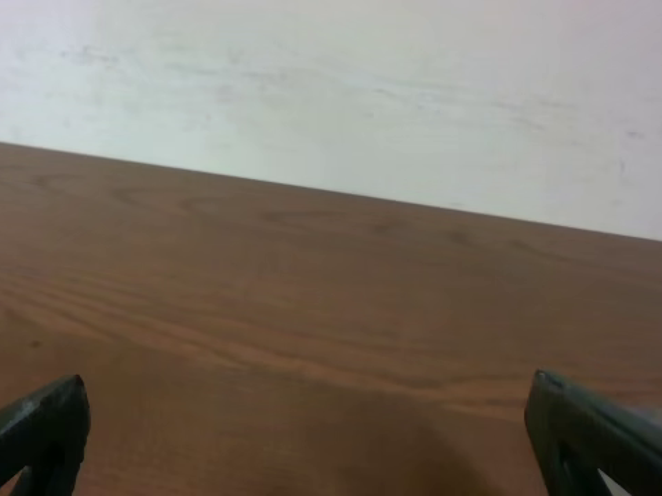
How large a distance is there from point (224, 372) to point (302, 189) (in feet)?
1.13

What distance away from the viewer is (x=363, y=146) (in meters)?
0.58

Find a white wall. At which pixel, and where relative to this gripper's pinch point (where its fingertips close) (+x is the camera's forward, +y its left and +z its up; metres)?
[322,83], offset (0.453, 0.006, 0.237)

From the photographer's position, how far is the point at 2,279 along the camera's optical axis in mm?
376

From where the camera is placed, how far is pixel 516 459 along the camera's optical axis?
0.942 feet

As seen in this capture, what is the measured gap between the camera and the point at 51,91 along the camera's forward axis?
59.8 centimetres

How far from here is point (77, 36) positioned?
21.95 inches

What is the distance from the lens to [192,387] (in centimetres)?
30.3

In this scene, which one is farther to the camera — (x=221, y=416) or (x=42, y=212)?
(x=42, y=212)

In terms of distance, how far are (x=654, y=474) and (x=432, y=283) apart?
0.39 meters

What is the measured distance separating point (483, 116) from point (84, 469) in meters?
0.52

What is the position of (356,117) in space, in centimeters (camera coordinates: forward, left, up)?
(56.2, -3.1, 16.3)

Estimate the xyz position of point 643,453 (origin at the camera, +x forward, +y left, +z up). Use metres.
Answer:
(0.067, -0.045, -0.030)

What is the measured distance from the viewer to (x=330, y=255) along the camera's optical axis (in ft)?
1.56

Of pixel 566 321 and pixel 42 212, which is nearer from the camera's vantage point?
pixel 566 321

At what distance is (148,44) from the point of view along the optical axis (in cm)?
55.2

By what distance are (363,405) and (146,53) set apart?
507 millimetres

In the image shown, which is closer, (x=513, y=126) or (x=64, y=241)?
(x=64, y=241)
